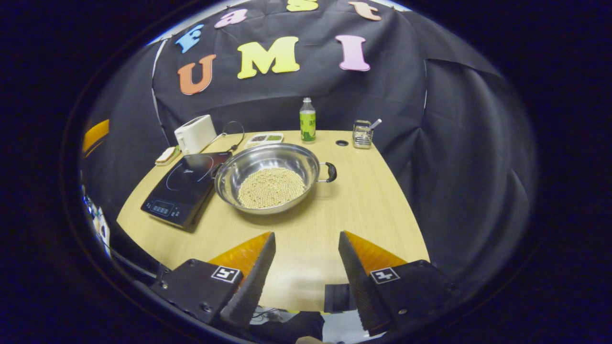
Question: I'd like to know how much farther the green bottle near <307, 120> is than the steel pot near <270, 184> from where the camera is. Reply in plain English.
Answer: Around 140 mm, I think.

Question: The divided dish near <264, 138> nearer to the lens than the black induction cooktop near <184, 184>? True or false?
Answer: False

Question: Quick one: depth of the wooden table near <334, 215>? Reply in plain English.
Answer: The wooden table near <334, 215> sits about 336 mm away.

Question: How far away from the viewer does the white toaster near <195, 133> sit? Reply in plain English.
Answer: It's 550 mm away.

